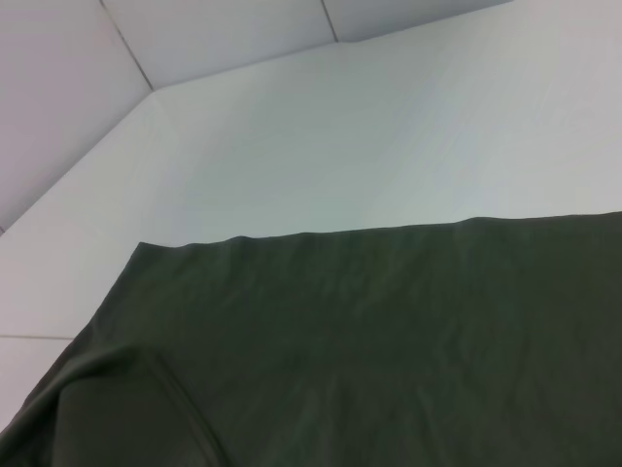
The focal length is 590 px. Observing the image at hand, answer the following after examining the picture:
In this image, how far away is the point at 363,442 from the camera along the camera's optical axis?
13.42 inches

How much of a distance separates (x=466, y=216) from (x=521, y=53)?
0.287 metres

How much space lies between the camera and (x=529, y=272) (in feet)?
1.291

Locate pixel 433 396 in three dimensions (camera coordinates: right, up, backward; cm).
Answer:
(6.9, -9.4, -34.7)

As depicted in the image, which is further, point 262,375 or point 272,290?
point 272,290

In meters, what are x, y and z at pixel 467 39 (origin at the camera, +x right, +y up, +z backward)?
(0.189, 0.246, -0.742)

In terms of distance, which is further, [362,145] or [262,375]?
[362,145]

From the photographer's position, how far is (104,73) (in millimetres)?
1016

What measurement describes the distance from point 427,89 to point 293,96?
0.217 m

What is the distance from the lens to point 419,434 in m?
0.331

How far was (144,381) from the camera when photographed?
45.9 centimetres

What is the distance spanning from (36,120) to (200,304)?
575 mm

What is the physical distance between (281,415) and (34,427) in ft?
0.692

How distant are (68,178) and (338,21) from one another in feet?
1.583

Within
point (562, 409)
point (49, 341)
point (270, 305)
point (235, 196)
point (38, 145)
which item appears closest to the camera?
point (562, 409)

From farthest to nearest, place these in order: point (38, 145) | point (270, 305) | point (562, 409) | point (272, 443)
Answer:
1. point (38, 145)
2. point (270, 305)
3. point (272, 443)
4. point (562, 409)

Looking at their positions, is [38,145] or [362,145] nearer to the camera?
[362,145]

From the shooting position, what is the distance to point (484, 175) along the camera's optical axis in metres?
0.502

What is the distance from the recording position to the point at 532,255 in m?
0.406

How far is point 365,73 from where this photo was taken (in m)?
0.783

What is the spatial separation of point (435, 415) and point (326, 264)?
0.182 meters

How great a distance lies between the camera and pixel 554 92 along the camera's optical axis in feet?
1.844

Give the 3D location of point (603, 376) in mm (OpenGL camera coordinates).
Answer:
(152, -74, -316)
